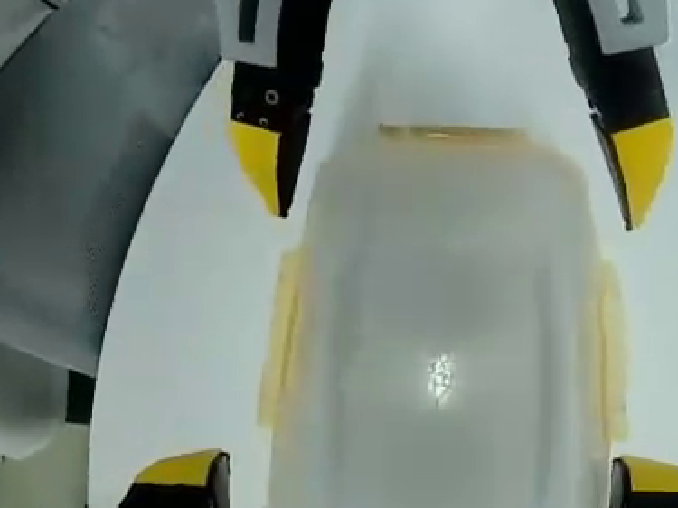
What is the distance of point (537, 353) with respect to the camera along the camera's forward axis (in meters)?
0.166

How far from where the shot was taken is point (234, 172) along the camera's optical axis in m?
0.266

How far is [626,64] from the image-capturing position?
69 mm

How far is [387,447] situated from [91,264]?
10.09 inches

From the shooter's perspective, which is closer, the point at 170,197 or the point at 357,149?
the point at 357,149

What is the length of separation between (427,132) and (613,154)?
0.166 metres

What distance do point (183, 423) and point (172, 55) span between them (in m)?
0.340

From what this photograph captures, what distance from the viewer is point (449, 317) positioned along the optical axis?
0.610 ft

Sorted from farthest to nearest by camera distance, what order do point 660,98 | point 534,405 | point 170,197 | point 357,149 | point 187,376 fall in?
point 170,197 → point 357,149 → point 187,376 → point 534,405 → point 660,98

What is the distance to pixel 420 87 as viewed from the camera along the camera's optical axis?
26.6cm

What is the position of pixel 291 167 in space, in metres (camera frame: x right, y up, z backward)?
(-0.018, 0.032, -0.139)

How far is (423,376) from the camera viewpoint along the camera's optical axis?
0.577ft

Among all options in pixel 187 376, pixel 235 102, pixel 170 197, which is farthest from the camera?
pixel 170 197

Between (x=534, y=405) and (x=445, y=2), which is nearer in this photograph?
(x=534, y=405)

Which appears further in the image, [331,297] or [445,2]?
[445,2]

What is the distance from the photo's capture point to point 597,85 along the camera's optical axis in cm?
7.6

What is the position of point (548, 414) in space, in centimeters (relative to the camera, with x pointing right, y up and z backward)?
(9.9, -7.8, -15.1)

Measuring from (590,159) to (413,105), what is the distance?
0.131 meters

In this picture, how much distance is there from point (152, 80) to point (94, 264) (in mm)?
183

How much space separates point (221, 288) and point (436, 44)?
0.861 ft

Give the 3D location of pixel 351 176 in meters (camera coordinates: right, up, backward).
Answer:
(0.007, 0.049, -0.240)

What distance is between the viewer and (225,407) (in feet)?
0.629

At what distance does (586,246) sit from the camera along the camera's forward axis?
0.600 feet
